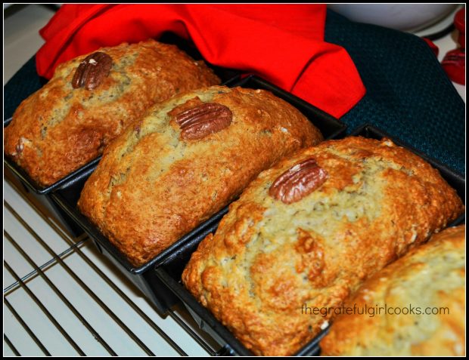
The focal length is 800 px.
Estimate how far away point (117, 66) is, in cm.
50.9
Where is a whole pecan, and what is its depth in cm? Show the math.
Position in the image: (298, 182)
Endpoints: (271, 196), (322, 168)
Size in the image = √((322 − 271)² + (196 − 168)²) = 58 px
True size ≈ 2.8 cm
Distance from the camera = focal length × true size ÷ size in the image = 800 × 2.8 ÷ 58 = 38.6 cm
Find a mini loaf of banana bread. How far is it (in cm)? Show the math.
Position in the image: (314, 237)
Endpoints: (209, 309), (425, 162)
Size in the image = √((425 − 209)² + (309 − 162)²) = 261 px
True size ≈ 12.2 cm
Distance from the camera = focal length × true size ÷ size in the image = 800 × 12.2 ÷ 261 = 37.4 cm
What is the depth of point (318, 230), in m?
0.37
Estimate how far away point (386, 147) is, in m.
0.40
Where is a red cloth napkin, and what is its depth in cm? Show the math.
Position in the image: (220, 42)
Endpoints: (52, 20), (354, 65)
Size in the image = √((354 − 52)² + (65 − 20)²) = 305 px
True size ≈ 20.5 cm
Distance from the camera = focal length × true size ÷ size in the image = 800 × 20.5 ÷ 305 = 53.8 cm
